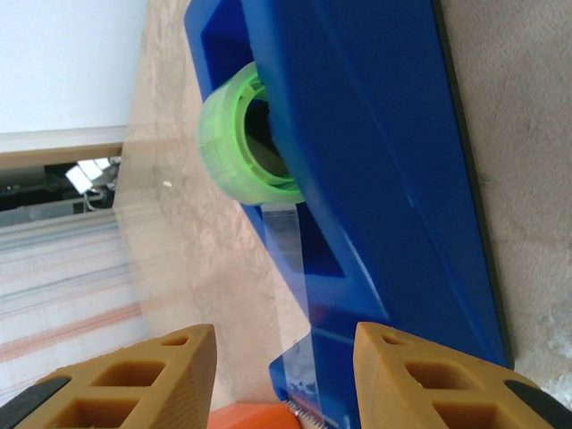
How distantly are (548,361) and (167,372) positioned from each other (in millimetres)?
116

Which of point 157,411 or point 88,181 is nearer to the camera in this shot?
point 157,411

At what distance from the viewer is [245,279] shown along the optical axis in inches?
11.64

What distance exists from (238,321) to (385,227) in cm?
26.3

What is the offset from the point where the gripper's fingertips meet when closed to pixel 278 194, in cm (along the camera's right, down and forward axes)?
(-0.2, -3.9, 0.4)

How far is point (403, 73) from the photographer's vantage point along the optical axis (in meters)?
0.101

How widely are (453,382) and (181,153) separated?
13.43 inches

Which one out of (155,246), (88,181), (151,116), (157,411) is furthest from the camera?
(88,181)

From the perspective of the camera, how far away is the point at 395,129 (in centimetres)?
9.7

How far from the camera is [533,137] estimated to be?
4.02 inches

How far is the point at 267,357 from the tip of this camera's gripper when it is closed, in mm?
214

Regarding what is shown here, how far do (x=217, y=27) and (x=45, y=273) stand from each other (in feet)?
2.985

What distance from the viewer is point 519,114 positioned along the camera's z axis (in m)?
0.104

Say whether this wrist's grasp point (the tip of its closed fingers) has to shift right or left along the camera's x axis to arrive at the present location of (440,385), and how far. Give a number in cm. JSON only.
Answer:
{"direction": "right", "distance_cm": 3.2}

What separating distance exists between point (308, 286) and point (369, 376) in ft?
0.152

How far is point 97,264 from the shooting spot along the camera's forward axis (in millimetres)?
873

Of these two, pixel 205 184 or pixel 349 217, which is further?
pixel 205 184

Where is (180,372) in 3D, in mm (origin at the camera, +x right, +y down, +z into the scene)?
(-20, 30, 66)

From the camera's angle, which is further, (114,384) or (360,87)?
(360,87)

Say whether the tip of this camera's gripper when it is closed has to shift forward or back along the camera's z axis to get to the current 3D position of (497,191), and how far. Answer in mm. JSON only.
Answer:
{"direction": "forward", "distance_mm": 19}

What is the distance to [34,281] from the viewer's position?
804 mm

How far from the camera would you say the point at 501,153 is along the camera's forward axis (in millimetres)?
110

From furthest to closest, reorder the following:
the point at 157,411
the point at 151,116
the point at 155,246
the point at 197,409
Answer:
the point at 155,246 → the point at 151,116 → the point at 197,409 → the point at 157,411

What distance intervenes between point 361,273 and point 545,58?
0.078 meters

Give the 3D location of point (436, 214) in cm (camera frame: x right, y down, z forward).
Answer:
(4.5, 0.1, 10.3)

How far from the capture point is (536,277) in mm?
109

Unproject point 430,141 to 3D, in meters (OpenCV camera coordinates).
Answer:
(0.043, -0.021, 0.104)
